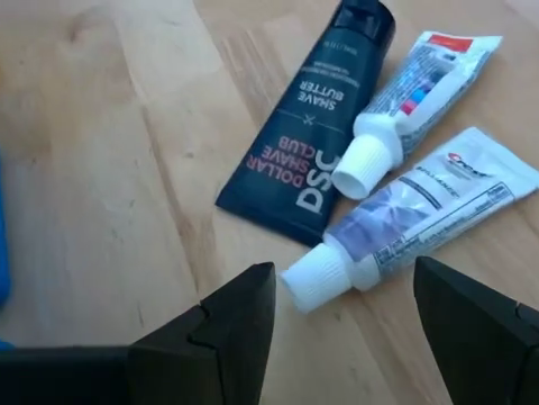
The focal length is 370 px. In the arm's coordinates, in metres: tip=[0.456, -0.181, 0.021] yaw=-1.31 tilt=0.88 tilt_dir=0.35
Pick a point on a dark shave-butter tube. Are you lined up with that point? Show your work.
Dark shave-butter tube: at (304, 163)
Going straight down, the gripper lands at: (343, 277)
Error right in the image ≈ -0.012 m
Error up in the image ≈ 0.047 m
Image right, in the arm's axes = (cos(yaw), sin(yaw)) = (cos(-1.31), sin(-1.31)) = (0.258, -0.966)
Image up, in the arm's axes = (-sin(yaw), cos(yaw)) = (0.966, 0.258)
Move = error right × image right + error up × image up = -0.012 × (0.258, -0.966) + 0.047 × (0.966, 0.258) = (0.042, 0.024) m
Target = tip + move = (0.456, -0.181) + (0.042, 0.024) = (0.498, -0.157) m
Distance to move = √(0.042² + 0.024²) = 0.048 m
Lined up (within 0.02 m)? 0.048 ≥ 0.02, so no
